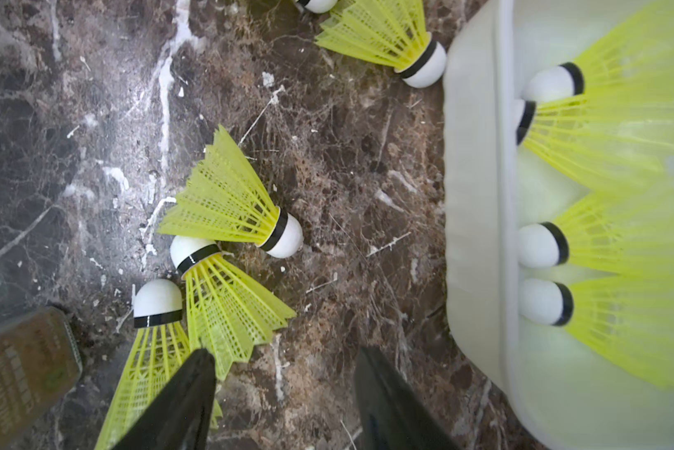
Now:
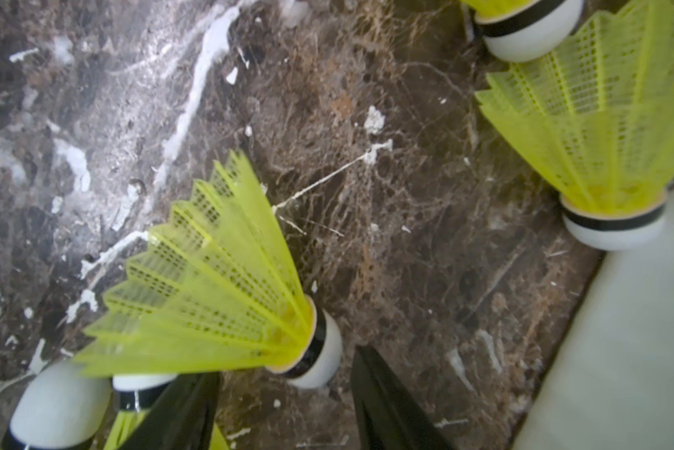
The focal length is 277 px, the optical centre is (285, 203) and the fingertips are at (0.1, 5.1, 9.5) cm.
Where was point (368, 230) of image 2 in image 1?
[292, 141]
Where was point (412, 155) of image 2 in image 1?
[298, 87]
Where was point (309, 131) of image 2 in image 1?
[234, 102]
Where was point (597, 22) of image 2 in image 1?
out of view
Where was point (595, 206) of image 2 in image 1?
[411, 60]
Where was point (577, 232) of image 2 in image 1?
[411, 82]
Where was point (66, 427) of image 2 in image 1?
[162, 302]
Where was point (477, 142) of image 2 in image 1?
[333, 63]
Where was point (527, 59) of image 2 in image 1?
[332, 4]
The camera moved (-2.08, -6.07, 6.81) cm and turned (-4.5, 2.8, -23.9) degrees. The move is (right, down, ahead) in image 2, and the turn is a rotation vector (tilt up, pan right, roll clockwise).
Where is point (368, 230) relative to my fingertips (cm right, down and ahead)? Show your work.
Same point in image 1: (292, 141)
Lens distortion: small
Without the rotation = (292, 141) rotated by (4.5, -2.8, 23.9) degrees = (308, 124)
Parallax in y = 124 - 230 = -106 px
Pixels from centre = 124 - 203 = -79 px
Depth = (focal length * move down - pixels from centre * move ahead) / parallax = (277 * (-6.07) - (-79) * 6.81) / (-106) = (-1681.39 - (-537.99)) / (-106) = -1143.4 / (-106) = 10.8 cm
Right of the camera = (x - centre x) * depth / focal length = (368 - 285) * 10.8 / 277 = 3.2 cm
Down from the camera = (y - centre y) * depth / focal length = (230 - 203) * 10.8 / 277 = 1.1 cm
From the fingertips = (right, down, depth) - fingertips = (3.2, 1.1, 10.8) - (0.1, 5.1, 9.5) = (3.1, -4.0, 1.3) cm
Between the fingers? no
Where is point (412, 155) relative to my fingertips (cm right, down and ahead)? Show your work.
Same point in image 1: (298, 87)
Lens distortion: small, but non-square pixels can throw off triangulation
Depth: about 11.4 cm
Right of the camera: about 5.2 cm
Down from the camera: about -1.8 cm
From the fingertips = (right, down, depth) - fingertips = (5.2, -1.8, 11.4) - (0.1, 5.1, 9.5) = (5.1, -6.9, 1.9) cm
Between the fingers? no
